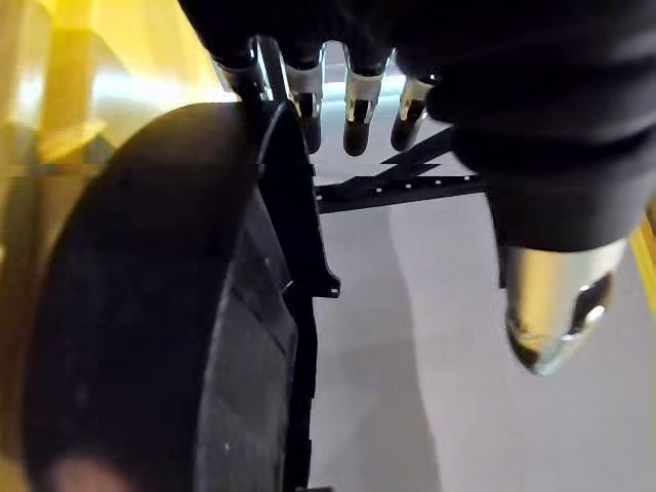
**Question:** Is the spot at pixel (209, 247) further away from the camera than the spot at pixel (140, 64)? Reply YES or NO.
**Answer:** NO

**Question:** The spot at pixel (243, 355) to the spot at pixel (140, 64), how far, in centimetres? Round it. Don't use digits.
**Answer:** twelve centimetres

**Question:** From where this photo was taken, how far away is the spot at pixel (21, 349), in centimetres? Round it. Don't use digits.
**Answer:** eight centimetres

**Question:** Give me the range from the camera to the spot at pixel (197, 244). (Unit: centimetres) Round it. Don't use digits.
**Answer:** six centimetres

